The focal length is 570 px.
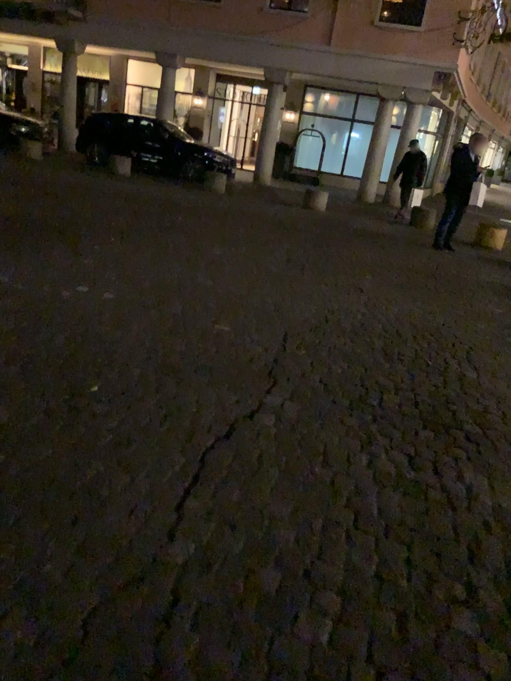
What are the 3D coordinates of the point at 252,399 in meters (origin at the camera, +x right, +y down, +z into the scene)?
(-0.01, 0.32, 2.74)

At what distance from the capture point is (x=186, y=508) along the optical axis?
1.88 meters

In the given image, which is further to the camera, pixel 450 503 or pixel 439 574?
pixel 450 503

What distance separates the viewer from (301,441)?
243 centimetres

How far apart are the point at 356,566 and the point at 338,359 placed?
5.88 feet

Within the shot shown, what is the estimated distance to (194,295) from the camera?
420cm

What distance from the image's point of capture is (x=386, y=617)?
1.58 meters

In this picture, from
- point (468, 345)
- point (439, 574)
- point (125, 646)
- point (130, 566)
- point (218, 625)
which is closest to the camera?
point (125, 646)

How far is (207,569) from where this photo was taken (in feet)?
5.36

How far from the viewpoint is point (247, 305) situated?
4.18 metres

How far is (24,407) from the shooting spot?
90.4 inches

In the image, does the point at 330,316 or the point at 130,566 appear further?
the point at 330,316

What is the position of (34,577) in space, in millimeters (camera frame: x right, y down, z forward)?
(-582, 647, 1499)

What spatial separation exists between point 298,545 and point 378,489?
0.52 m

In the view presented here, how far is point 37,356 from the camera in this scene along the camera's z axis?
9.02ft

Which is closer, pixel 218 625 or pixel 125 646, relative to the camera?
pixel 125 646

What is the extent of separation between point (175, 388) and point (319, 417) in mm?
696

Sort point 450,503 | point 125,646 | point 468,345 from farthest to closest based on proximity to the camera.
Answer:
point 468,345 > point 450,503 > point 125,646

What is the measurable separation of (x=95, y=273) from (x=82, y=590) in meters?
3.09

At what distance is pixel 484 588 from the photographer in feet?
5.75

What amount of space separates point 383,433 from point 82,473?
4.51 feet

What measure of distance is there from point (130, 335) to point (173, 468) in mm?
1304

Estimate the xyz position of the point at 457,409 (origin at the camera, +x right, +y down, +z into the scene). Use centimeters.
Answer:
(110, 41, 306)
